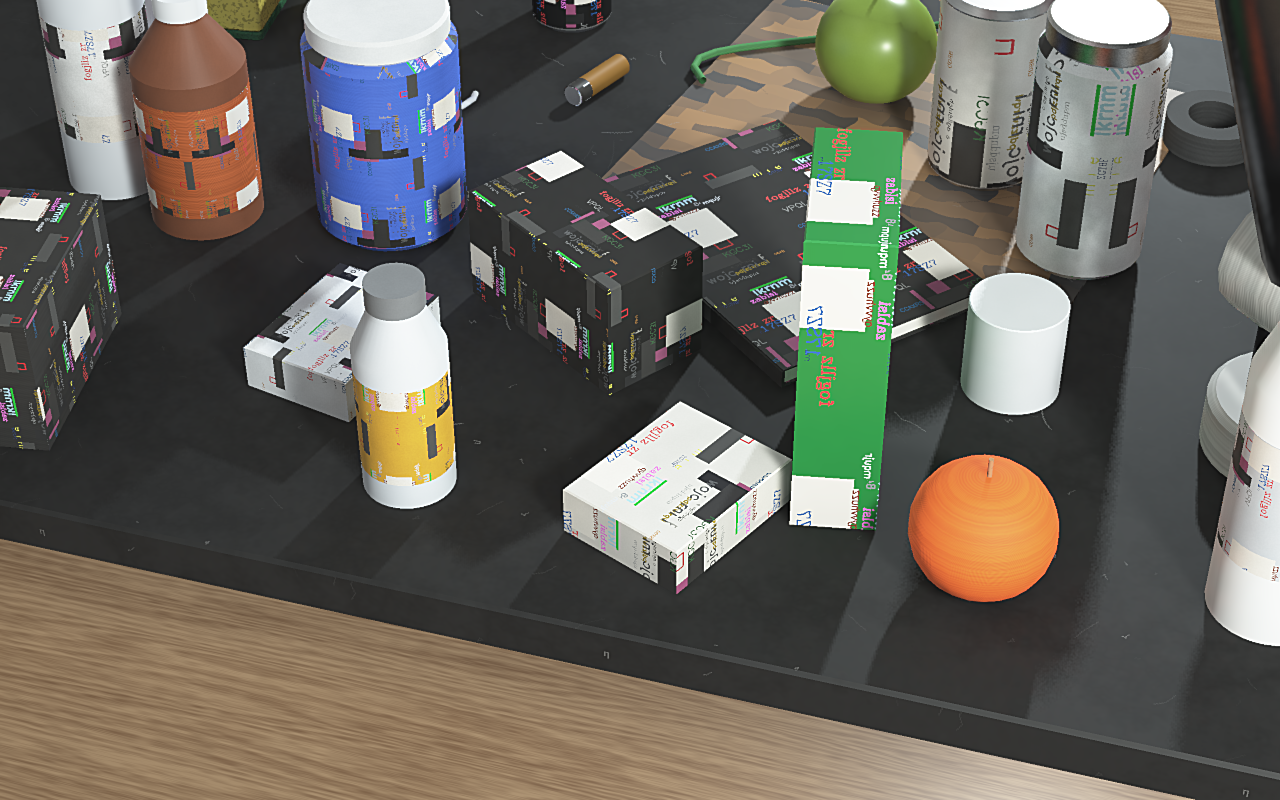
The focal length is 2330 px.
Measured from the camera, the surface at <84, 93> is 1.3 meters away.
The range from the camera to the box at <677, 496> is 1.1 meters.
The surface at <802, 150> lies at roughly 1.4 meters from the camera.
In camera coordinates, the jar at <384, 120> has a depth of 1.3 meters.
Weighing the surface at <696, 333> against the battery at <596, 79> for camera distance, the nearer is the surface at <696, 333>.
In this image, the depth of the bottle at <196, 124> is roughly 1.3 meters.
